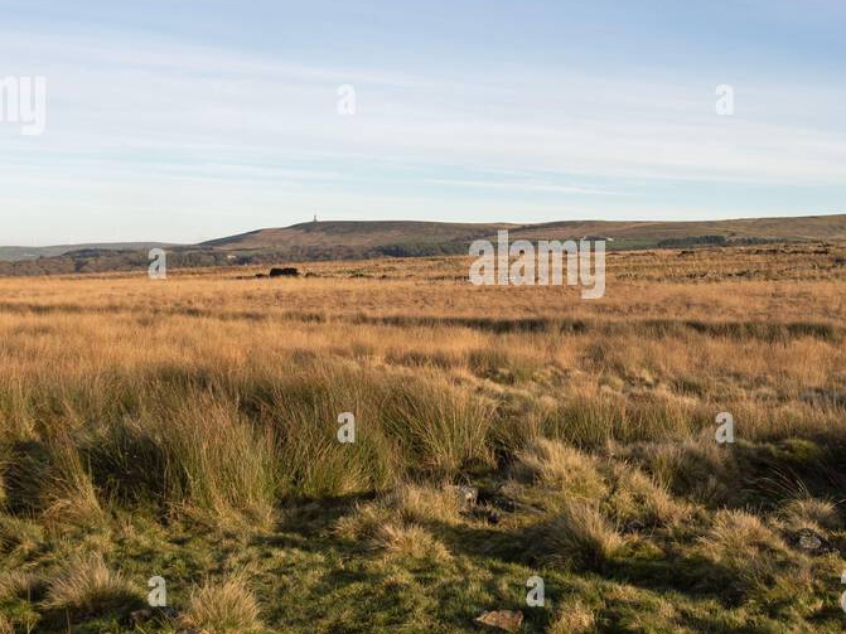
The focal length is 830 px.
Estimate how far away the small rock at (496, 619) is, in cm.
498.8
